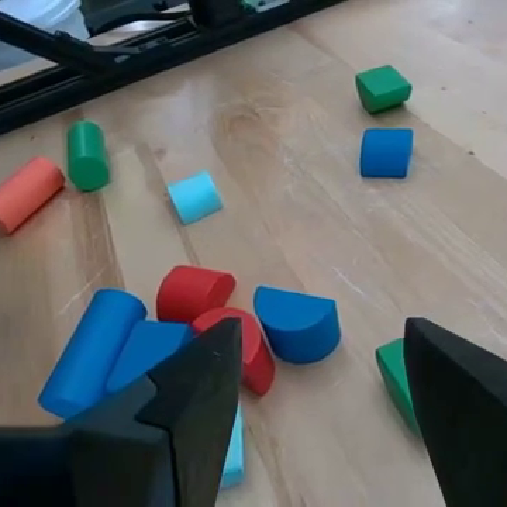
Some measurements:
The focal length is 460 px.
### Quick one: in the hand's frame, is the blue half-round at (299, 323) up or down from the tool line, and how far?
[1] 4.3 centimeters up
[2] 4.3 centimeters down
2

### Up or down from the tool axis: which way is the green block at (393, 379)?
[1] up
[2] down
2

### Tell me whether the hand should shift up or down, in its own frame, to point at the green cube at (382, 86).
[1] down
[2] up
2

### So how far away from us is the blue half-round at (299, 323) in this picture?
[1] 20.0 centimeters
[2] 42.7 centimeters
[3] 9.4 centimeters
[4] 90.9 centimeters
1

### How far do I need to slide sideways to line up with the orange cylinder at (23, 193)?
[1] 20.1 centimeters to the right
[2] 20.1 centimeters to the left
2

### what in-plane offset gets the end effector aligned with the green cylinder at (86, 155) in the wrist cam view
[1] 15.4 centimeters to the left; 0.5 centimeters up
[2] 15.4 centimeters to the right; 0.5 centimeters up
1

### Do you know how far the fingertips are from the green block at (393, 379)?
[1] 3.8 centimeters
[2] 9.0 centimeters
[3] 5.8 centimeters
2

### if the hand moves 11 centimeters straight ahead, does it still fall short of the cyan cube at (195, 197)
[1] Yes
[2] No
1

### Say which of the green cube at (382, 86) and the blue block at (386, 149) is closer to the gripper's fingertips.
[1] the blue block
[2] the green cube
1

